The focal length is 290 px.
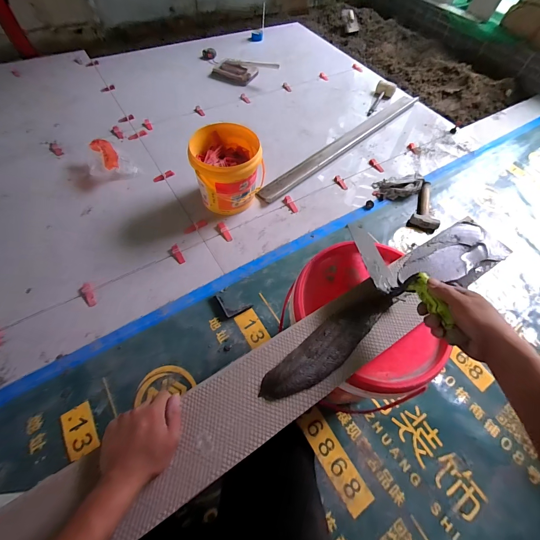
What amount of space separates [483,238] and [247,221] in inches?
28.73

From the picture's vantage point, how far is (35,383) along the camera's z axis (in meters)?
0.77

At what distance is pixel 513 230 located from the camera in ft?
3.90

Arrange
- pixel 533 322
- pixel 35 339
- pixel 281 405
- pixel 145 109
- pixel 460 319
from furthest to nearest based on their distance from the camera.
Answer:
pixel 145 109 → pixel 533 322 → pixel 35 339 → pixel 281 405 → pixel 460 319

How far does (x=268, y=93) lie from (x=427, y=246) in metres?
1.37

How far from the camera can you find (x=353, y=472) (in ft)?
2.45

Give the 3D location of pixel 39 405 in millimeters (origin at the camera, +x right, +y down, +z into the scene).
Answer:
(-565, 330, 741)

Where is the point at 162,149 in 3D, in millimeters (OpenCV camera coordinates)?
(-486, -550, 1300)

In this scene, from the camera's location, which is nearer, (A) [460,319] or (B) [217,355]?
(A) [460,319]

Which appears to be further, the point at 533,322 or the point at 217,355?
the point at 533,322

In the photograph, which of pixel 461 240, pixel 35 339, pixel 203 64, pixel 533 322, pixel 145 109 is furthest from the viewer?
pixel 203 64

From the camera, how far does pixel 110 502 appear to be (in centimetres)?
35.9

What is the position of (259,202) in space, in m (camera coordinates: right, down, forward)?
(-0.044, -0.274, 1.163)

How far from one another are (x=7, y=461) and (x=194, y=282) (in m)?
0.60

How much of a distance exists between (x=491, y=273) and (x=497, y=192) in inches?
19.00

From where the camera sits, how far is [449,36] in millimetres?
2006

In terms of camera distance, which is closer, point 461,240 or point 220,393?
point 220,393

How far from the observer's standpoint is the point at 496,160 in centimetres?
142.2

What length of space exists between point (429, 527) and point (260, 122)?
1620mm

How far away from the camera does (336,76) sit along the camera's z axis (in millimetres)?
1758

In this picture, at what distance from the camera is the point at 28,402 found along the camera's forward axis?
74.0 cm

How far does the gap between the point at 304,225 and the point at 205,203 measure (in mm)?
388

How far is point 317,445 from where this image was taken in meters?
0.77
